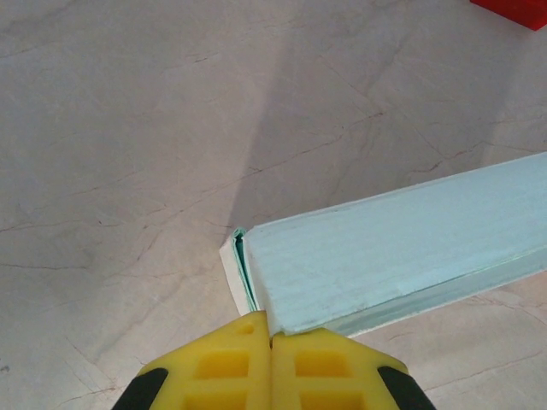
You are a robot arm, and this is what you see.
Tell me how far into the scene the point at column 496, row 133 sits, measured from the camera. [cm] approximately 25.0 cm
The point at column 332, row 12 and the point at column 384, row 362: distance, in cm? approximately 24.1 cm
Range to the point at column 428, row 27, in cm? approximately 25.0 cm
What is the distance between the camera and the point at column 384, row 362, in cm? approximately 6.4 cm
